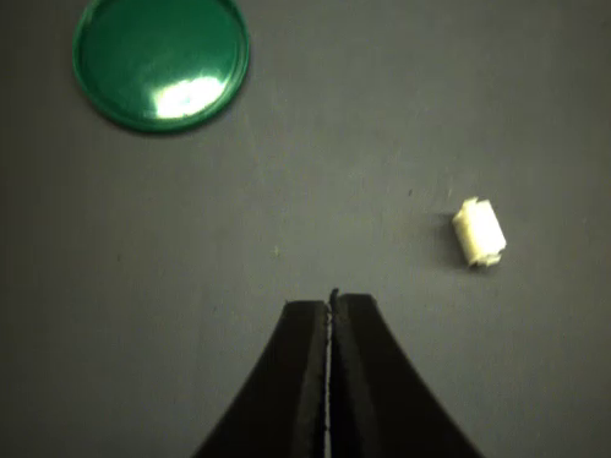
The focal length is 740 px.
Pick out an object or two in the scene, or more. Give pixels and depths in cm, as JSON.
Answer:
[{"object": "lid", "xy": [159, 49], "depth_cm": 39.6}]

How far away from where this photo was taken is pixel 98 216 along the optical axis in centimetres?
37.2

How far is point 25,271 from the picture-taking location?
36.2 centimetres

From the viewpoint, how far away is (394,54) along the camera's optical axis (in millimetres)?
408

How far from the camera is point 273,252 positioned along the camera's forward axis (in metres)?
0.36

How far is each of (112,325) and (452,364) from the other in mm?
161

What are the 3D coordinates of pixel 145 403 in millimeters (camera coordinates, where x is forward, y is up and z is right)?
(339, -79, -73)

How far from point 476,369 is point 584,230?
0.302 feet

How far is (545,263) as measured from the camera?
0.37m

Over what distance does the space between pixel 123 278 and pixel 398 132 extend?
0.16 meters

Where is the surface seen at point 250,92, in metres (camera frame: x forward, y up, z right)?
(0.398, 0.072, -0.029)

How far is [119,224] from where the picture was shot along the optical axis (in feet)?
1.22

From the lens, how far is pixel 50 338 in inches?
13.81

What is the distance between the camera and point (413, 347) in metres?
0.35

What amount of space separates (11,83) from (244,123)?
12.2 cm
